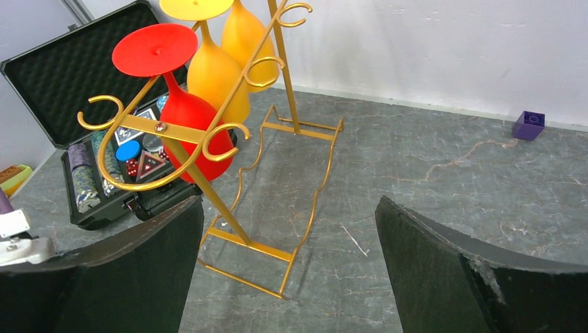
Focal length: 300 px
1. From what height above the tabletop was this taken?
about 19.3 inches
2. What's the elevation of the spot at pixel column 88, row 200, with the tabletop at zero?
about 2.5 inches
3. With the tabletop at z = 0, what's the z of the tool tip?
about 14.0 inches
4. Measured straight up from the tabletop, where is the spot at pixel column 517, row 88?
about 2.1 inches
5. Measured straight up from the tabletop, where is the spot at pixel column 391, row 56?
about 3.6 inches
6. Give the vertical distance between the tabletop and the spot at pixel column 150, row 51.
about 13.5 inches
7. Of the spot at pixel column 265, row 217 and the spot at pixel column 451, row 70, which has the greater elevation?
the spot at pixel column 451, row 70
